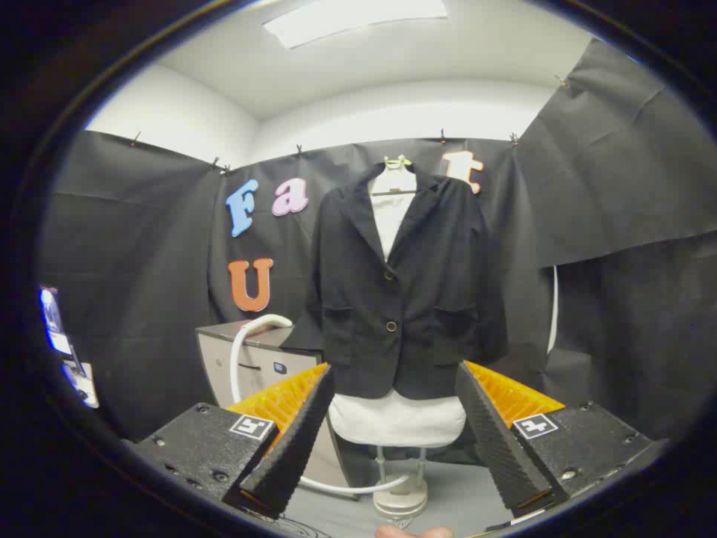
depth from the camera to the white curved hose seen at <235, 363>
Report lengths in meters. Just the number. 0.576
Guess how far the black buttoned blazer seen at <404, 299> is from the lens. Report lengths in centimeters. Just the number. 54.0
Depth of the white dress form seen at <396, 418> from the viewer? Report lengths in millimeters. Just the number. 463
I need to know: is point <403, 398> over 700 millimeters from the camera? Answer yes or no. no
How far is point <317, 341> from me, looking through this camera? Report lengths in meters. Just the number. 0.587
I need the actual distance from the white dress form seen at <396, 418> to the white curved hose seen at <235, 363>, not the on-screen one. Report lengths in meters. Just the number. 0.467
